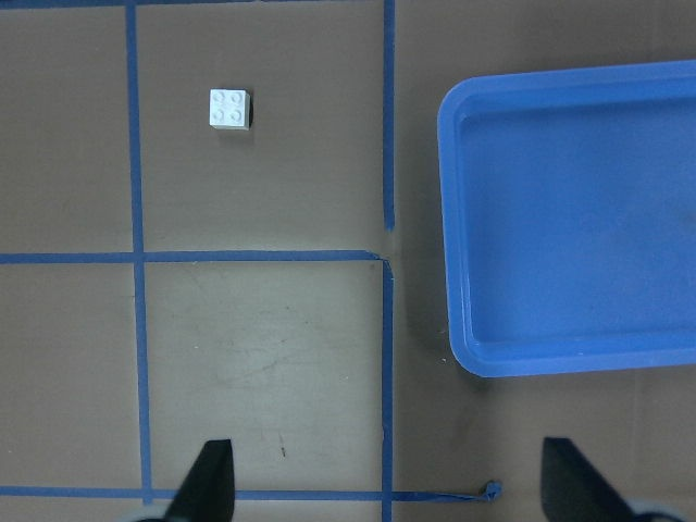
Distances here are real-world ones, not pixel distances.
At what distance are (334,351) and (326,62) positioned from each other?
0.274m

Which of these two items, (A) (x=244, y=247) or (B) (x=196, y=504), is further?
(A) (x=244, y=247)

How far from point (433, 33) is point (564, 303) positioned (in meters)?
0.280

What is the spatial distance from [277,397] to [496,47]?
390 mm

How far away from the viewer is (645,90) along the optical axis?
0.448 meters

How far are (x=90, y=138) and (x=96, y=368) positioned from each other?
225mm

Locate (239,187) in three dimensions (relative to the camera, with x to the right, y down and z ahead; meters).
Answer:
(-0.106, -0.072, 0.483)

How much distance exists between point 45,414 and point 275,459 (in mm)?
238

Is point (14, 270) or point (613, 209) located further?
point (14, 270)

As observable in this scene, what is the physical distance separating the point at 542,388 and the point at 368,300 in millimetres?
187

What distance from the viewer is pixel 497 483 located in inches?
19.44

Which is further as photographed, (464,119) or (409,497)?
(409,497)

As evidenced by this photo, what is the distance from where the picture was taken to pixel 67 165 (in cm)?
48.7

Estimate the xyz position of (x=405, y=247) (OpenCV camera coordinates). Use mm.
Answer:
(52, -15, 480)

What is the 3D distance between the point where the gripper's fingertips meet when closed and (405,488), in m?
0.380

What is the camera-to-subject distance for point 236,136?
47.9 cm

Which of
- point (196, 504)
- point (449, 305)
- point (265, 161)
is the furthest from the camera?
point (265, 161)

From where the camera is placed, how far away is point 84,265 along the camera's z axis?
49.4 centimetres

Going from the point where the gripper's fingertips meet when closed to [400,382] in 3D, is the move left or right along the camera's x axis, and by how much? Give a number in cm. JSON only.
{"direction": "right", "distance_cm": 3.6}

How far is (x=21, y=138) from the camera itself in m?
0.487

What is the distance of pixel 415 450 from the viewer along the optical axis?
496mm

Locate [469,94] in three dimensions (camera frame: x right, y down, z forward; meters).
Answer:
(0.102, -0.145, 0.434)

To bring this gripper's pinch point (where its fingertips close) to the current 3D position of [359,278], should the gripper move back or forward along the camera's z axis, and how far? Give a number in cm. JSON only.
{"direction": "forward", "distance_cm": 32.4}

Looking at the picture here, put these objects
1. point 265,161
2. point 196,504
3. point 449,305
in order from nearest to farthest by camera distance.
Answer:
point 196,504 → point 449,305 → point 265,161

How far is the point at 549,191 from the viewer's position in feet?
1.534

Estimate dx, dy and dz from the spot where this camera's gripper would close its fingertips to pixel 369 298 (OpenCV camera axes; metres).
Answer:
(0.005, -0.023, 0.325)

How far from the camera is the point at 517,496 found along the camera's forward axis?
49.4 cm
